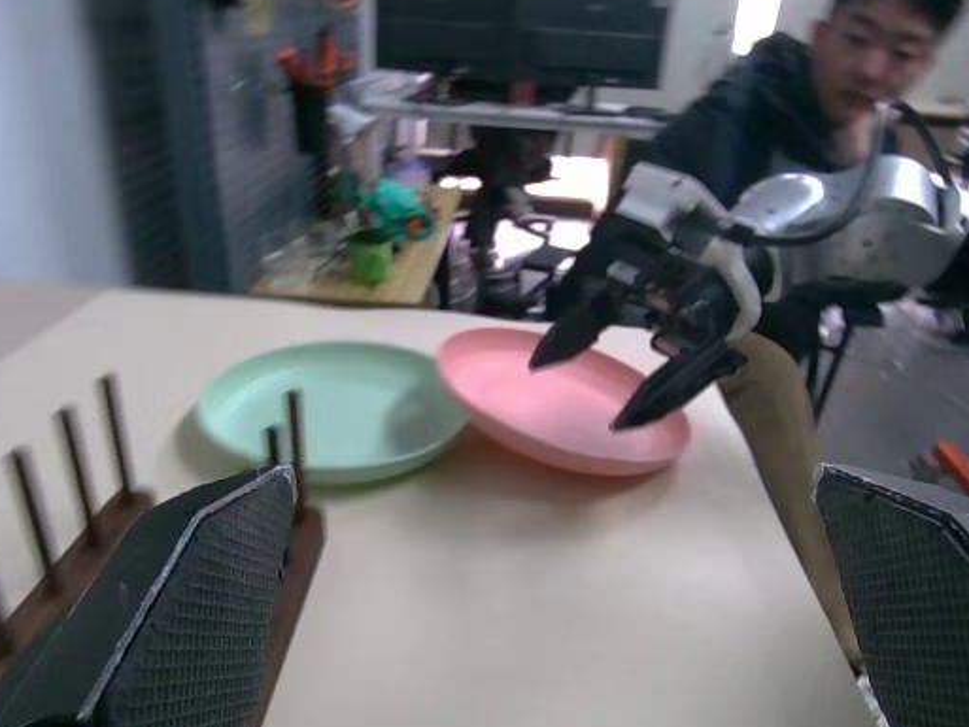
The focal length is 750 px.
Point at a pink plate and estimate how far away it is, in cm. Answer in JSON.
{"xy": [550, 414], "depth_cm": 53.4}
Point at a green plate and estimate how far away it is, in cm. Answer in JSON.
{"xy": [378, 408], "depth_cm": 53.4}
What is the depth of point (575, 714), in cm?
31.4
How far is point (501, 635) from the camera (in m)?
0.352
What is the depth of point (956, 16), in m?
0.842
